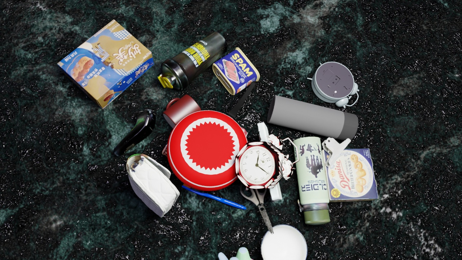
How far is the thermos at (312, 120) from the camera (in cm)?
95.2
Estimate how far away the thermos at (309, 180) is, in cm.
90.2
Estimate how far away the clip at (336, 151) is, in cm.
91.2
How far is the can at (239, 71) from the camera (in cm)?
98.2
